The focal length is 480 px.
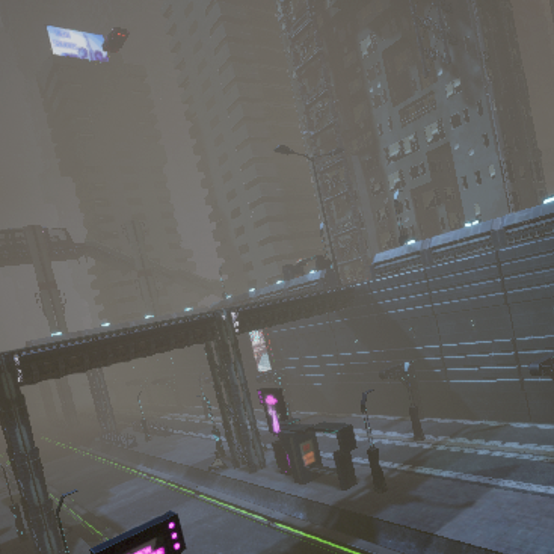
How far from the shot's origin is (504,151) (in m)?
45.9

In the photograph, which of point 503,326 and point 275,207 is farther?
point 275,207

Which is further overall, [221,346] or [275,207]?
[275,207]

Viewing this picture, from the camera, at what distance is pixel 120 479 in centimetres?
4531

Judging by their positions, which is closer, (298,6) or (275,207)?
(298,6)

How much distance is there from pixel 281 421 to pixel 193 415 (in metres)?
35.2

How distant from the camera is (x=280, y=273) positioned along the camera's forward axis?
74.7 metres

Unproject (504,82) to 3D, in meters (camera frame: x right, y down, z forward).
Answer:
(23.46, -19.62, 49.94)

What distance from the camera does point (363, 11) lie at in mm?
56251

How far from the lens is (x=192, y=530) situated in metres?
29.2

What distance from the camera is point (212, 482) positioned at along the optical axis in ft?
119

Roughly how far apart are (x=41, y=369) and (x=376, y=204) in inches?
1620

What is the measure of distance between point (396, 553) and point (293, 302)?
21.5 meters

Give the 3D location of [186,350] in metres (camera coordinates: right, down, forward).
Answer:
(-13.02, 11.22, 71.73)

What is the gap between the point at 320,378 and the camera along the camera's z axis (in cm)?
4761

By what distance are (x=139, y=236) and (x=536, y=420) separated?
6585cm

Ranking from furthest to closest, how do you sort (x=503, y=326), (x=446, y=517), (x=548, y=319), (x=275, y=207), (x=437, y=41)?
(x=275, y=207) > (x=437, y=41) > (x=503, y=326) > (x=548, y=319) > (x=446, y=517)

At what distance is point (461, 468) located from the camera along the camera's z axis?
2580cm

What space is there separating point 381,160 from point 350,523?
4253 centimetres

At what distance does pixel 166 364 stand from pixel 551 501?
218ft

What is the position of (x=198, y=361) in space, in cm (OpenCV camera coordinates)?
(-1100, 1244, 6966)

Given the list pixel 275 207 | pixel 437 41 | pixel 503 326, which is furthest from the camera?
pixel 275 207

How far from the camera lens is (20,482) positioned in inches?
1082
